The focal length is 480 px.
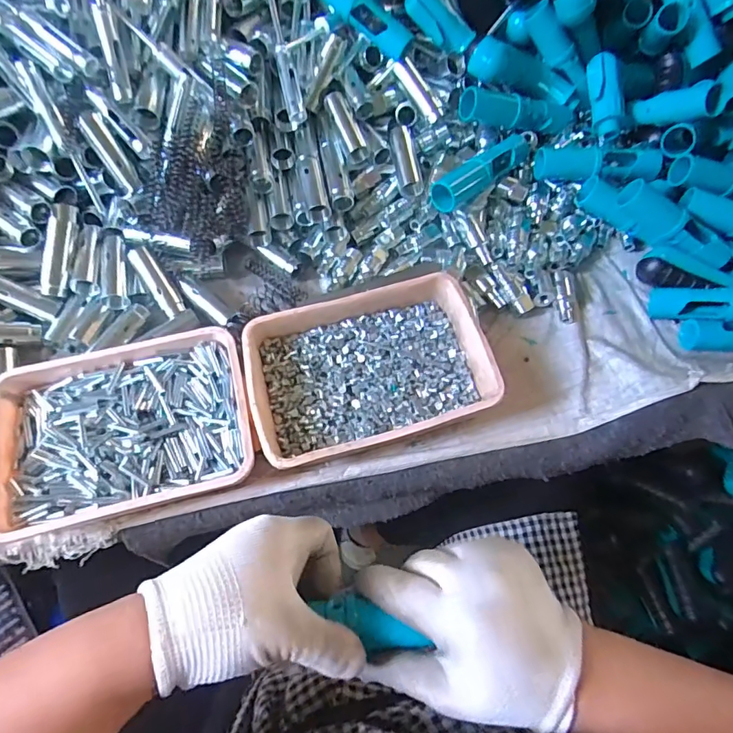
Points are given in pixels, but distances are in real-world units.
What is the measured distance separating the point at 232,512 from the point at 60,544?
0.135m

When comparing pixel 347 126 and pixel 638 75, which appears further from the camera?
pixel 638 75

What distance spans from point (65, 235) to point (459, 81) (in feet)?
1.381

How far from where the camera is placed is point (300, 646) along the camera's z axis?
0.799ft

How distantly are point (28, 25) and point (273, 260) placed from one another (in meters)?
0.285

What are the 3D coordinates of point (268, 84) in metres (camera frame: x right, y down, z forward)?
(-0.101, -0.292, 0.501)

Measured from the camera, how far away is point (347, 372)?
1.452 feet

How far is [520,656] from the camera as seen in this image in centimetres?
24.8

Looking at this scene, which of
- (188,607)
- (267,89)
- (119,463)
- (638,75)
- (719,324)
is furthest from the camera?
(638,75)

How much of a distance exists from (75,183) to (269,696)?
49.7cm

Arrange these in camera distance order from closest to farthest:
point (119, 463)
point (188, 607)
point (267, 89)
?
point (188, 607)
point (119, 463)
point (267, 89)

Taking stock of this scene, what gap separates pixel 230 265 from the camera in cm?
50.4

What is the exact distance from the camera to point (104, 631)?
0.223m

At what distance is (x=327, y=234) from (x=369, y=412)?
7.28 inches

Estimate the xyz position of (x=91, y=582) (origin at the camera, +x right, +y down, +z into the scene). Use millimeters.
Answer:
(-277, 217, 487)

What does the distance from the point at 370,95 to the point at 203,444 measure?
1.247ft

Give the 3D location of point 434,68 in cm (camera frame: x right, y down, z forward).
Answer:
(7.5, -33.0, 53.5)

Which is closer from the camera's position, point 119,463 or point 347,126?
point 119,463

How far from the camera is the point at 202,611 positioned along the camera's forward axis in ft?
0.753

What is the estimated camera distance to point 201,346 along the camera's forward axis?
42.6 cm

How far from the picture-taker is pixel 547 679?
9.78 inches

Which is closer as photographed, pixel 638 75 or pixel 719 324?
pixel 719 324

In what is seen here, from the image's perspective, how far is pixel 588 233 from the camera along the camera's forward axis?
0.512 meters
